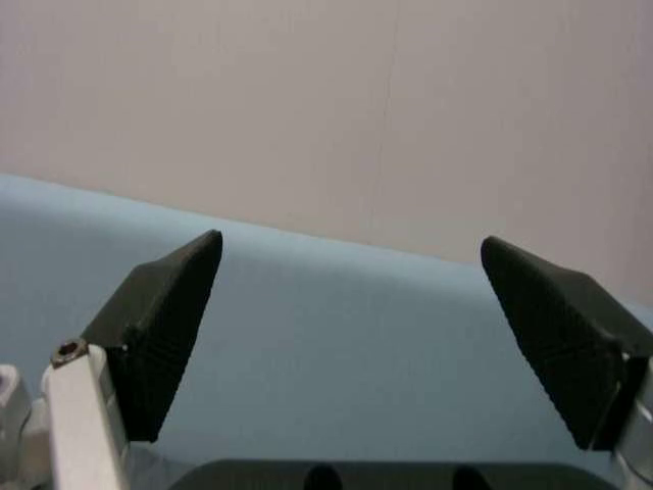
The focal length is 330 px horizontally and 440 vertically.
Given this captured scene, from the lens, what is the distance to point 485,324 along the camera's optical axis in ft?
2.035

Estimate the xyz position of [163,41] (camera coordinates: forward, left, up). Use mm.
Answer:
(667, 324, 312)

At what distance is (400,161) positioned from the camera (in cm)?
71.4

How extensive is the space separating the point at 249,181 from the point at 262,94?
0.140m

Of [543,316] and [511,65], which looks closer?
[543,316]

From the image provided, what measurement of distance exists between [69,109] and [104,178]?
12.3 cm

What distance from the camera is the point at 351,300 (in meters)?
0.619

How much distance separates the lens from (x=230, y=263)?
0.624 meters

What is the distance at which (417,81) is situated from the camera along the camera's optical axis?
68.2 centimetres

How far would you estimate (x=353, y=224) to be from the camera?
0.736 m

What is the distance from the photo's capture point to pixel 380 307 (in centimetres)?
61.9

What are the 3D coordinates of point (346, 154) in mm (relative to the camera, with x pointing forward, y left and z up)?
(714, -49, 148)

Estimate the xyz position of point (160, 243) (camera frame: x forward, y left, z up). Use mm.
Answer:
(622, 307, 4)

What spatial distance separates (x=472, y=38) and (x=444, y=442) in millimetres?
605

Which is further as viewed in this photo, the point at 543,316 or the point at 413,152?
the point at 413,152

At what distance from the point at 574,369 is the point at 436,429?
2.062 feet

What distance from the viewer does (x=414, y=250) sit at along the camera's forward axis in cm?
74.1

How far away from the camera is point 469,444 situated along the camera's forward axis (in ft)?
2.134

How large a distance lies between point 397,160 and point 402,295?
229 millimetres

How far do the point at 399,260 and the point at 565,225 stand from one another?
39.2cm
